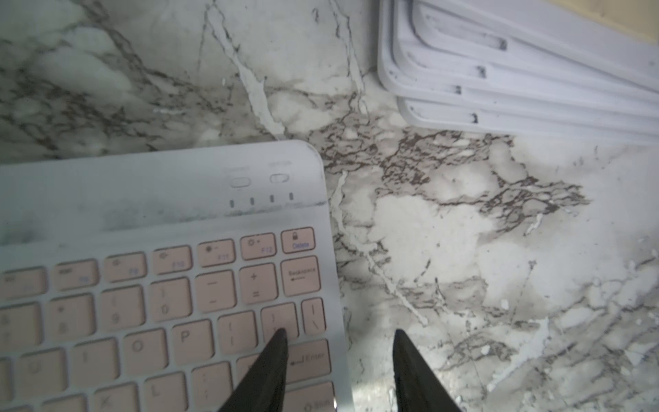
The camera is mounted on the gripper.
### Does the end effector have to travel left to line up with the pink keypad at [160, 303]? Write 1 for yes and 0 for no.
1

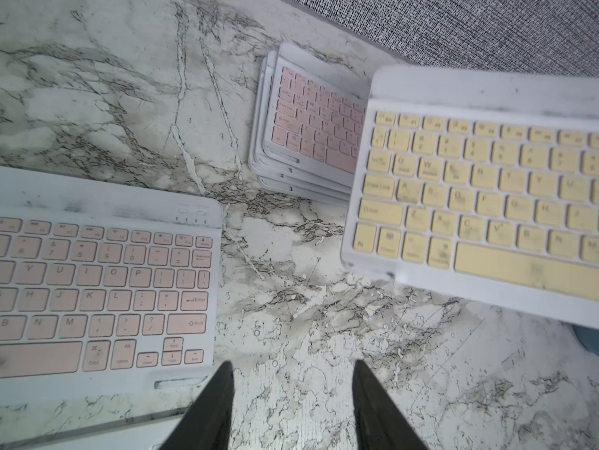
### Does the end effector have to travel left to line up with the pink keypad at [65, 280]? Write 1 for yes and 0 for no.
1

